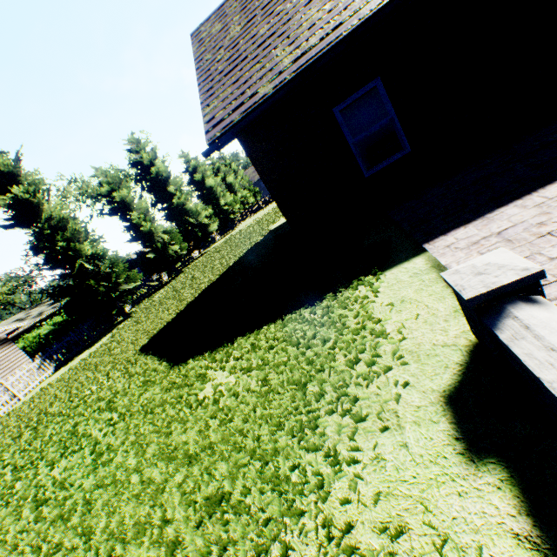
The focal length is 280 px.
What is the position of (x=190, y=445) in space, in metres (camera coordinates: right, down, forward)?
(-0.99, 1.87, 3.12)

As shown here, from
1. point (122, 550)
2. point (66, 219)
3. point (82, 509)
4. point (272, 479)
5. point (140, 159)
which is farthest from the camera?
point (140, 159)

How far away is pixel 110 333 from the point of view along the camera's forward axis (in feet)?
52.6

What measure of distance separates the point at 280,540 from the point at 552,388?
1.86 meters

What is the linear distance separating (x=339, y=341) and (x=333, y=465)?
4.52 ft

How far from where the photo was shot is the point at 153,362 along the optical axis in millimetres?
6367

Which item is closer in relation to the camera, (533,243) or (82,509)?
(533,243)

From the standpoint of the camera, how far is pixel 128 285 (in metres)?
18.1

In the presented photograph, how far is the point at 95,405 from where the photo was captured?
615 centimetres

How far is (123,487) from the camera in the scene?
126 inches

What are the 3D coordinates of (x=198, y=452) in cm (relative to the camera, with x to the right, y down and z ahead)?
(-87, 190, 305)

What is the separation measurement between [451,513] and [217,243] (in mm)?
35535

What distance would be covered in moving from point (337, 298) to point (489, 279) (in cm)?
246

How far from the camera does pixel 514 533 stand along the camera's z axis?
1.38 m

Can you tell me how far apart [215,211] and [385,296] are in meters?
38.0

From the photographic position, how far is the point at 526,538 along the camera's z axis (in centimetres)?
135

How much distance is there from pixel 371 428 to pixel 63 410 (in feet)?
28.5

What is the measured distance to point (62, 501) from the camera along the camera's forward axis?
3668 mm

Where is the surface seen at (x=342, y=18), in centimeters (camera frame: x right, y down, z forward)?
(124, -505, 541)

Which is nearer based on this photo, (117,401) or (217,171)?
(117,401)

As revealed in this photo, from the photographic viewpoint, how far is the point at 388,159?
6.14 meters

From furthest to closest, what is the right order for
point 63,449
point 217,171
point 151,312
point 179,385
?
point 217,171 > point 151,312 > point 63,449 > point 179,385
